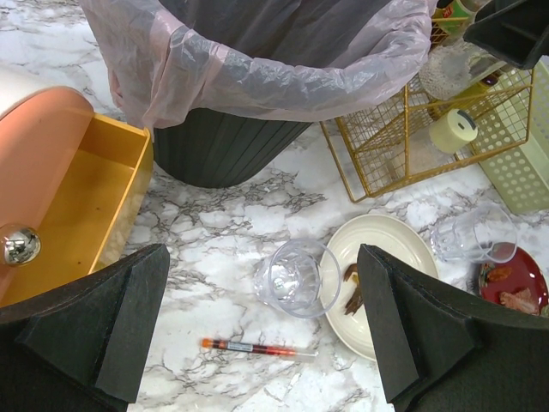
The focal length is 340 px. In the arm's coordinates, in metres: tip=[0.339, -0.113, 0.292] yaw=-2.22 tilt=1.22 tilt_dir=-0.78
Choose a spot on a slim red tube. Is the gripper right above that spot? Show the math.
Slim red tube: at (253, 348)
Going straight down, the gripper lands at: (192, 295)
Error right in the picture ≈ 0.076 m
Error up in the picture ≈ -0.058 m
Picture right, in the arm's axes = (cos(yaw), sin(yaw)) = (cos(-2.22), sin(-2.22)) = (-0.605, -0.797)
Picture up, in the arm's axes = (-sin(yaw), cos(yaw)) = (0.797, -0.605)
Move = error right × picture right + error up × picture up = 0.076 × (-0.605, -0.797) + (-0.058) × (0.797, -0.605) = (-0.092, -0.025) m
Goal = tip + move = (0.339, -0.113) + (-0.092, -0.025) = (0.247, -0.138) m
Distance to move = √((-0.092)² + (-0.025)²) = 0.095 m
Lined up (within 0.02 m)? 0.095 ≥ 0.02, so no
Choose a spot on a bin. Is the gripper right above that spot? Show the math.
Bin: at (223, 147)
Going straight down, the gripper lands at: (192, 295)
Error right in the picture ≈ 0.002 m
Error up in the picture ≈ 0.118 m
Picture right, in the arm's axes = (cos(yaw), sin(yaw)) = (cos(-2.22), sin(-2.22)) = (-0.605, -0.797)
Picture up, in the arm's axes = (-sin(yaw), cos(yaw)) = (0.797, -0.605)
Move = error right × picture right + error up × picture up = 0.002 × (-0.605, -0.797) + 0.118 × (0.797, -0.605) = (0.093, -0.073) m
Goal = tip + move = (0.339, -0.113) + (0.093, -0.073) = (0.432, -0.186) m
Distance to move = √(0.093² + (-0.073)²) = 0.118 m
Lined up (within 0.02 m)? 0.118 ≥ 0.02, so no
